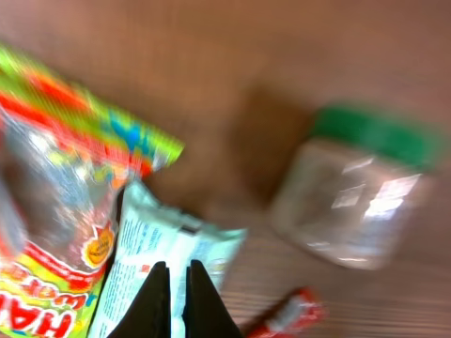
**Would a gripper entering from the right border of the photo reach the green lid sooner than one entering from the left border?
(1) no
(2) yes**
2

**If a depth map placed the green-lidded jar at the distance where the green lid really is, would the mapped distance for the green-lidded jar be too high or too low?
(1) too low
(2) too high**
2

